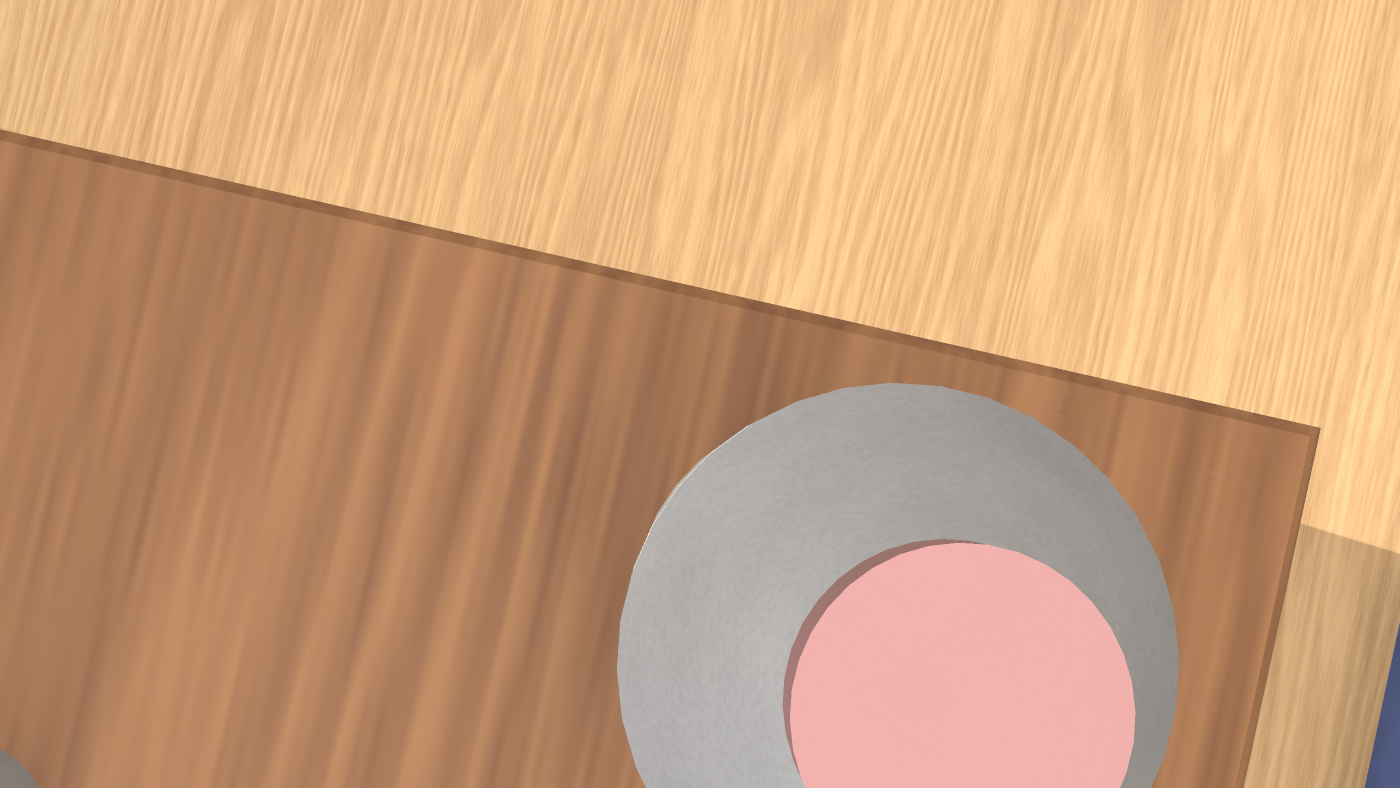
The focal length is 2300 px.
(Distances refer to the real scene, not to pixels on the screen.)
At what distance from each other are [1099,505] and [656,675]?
0.168 ft

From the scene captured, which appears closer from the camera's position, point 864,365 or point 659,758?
point 659,758

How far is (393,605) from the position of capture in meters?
0.384

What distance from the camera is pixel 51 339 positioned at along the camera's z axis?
38.5cm

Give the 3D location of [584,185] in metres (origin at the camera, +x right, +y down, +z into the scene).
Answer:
(-0.059, -0.106, 1.165)

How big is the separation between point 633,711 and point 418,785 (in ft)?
0.459

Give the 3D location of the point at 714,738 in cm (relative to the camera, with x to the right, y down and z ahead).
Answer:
(0.1, 3.5, 23.6)

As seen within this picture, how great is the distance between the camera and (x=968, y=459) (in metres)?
0.241

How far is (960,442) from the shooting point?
0.801 ft

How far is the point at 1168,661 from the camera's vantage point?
0.252 meters

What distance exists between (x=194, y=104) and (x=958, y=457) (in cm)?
97.9

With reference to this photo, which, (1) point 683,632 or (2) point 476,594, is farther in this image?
(2) point 476,594

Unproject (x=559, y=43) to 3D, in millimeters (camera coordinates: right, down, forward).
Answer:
(-71, -178, 1168)

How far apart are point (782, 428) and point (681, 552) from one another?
18 millimetres

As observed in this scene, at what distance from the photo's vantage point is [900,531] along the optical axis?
22.5 centimetres

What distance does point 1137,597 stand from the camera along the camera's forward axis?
24.5 centimetres

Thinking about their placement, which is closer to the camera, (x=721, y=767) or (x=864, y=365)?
(x=721, y=767)

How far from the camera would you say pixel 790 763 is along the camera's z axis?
0.732 feet

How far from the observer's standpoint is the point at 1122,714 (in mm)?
199

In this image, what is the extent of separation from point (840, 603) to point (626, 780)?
7.53 inches

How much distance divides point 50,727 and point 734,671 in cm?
19.1
